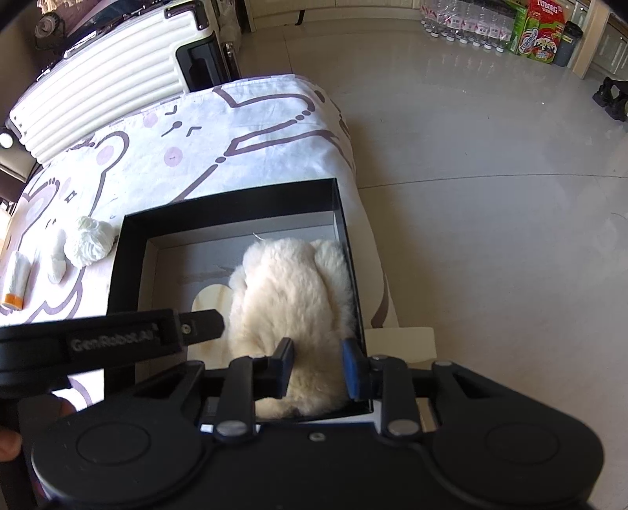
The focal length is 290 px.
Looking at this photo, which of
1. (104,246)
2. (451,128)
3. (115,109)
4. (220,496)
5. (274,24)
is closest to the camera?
(220,496)

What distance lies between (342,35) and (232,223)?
1.023 meters

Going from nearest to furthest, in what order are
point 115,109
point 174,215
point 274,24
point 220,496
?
1. point 220,496
2. point 174,215
3. point 115,109
4. point 274,24

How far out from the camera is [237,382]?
0.250 ft

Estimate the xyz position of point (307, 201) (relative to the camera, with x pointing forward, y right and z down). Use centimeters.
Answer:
(24.9, -1.1, -6.2)

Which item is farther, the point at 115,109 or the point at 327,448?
the point at 115,109

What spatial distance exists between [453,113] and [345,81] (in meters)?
0.299

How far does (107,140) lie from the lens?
387mm

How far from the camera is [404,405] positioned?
2.56 inches

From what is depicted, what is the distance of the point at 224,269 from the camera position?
0.270m

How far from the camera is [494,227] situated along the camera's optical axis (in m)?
0.471

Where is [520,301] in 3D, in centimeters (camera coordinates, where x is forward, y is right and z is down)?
(41.5, 34.4, 5.1)

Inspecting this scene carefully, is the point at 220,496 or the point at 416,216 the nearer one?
the point at 220,496

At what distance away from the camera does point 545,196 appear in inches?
19.54

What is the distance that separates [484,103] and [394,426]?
2.921ft

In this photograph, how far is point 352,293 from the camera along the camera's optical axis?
0.190 m

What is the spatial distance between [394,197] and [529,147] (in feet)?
1.472

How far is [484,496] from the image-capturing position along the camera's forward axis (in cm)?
3.3

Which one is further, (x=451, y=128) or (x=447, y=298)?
(x=451, y=128)

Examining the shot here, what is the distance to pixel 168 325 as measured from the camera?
0.378 ft

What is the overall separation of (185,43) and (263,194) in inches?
13.93

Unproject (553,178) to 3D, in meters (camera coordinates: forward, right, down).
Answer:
(0.517, 0.572, -0.230)

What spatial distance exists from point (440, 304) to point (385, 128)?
0.406 meters
